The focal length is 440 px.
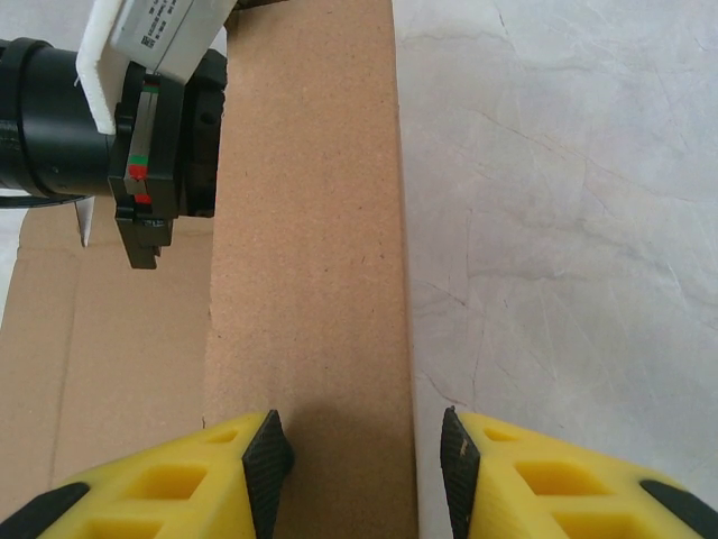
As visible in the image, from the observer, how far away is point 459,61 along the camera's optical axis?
0.971 ft

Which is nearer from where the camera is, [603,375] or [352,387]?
[352,387]

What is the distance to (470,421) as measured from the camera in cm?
8.2

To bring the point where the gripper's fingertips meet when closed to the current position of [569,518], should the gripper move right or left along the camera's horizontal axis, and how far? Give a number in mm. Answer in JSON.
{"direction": "right", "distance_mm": 27}

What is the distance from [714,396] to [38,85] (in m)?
0.33

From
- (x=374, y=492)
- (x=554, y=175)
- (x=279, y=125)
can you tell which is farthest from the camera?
(x=554, y=175)

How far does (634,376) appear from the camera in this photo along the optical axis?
0.746ft

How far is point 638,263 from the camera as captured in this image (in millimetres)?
243

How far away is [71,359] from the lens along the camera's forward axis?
0.27m

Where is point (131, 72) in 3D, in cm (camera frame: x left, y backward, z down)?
(8.0, -15.8, -7.2)

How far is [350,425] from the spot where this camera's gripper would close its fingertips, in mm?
5

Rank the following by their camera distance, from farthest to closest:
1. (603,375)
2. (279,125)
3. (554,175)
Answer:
(554,175), (603,375), (279,125)

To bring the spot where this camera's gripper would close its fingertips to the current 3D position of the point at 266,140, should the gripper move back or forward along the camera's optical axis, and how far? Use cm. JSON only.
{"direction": "forward", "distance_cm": 3.0}

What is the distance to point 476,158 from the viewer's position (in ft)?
0.90

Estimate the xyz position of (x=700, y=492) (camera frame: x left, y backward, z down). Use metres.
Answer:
(-0.166, -0.209, 0.106)

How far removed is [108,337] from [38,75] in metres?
0.17

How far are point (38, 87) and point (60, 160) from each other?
2.5 centimetres

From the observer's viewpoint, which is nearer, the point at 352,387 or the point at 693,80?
the point at 352,387

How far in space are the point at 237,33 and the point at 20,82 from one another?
3.20 inches

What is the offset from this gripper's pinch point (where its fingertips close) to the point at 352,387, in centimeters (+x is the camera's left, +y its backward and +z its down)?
(0.2, -0.6, -0.9)

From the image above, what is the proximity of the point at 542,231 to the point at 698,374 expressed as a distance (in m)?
0.11

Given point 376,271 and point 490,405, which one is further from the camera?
point 490,405

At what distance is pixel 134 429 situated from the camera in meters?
0.25

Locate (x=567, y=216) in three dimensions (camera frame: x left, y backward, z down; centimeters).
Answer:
(-12.4, -25.6, -3.2)

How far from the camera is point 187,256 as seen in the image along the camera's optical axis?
0.28 m

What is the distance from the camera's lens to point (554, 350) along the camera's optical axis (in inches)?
9.31

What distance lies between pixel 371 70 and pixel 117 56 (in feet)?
0.27
